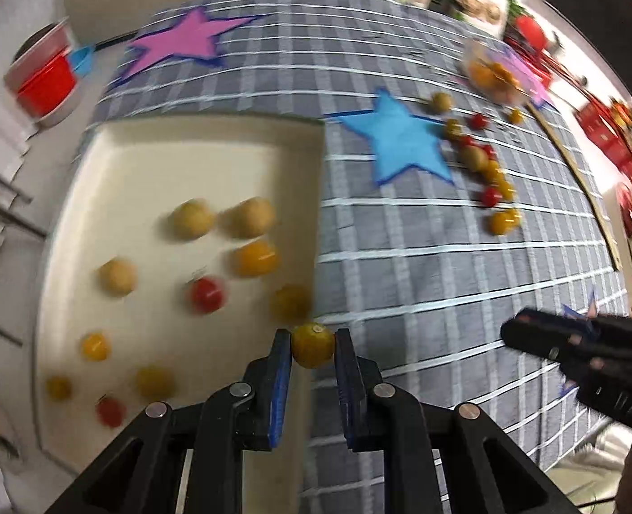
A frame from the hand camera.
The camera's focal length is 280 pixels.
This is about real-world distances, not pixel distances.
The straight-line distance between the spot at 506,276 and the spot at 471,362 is 3.5 inches.
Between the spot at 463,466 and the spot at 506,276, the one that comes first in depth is the spot at 463,466.
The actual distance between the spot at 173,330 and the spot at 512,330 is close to 8.4 inches.
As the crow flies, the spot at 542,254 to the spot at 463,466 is 11.0 inches.
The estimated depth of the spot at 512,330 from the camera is 4.9 inches.
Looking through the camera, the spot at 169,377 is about 5.7 inches away.
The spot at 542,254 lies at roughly 8.9 inches from the camera.
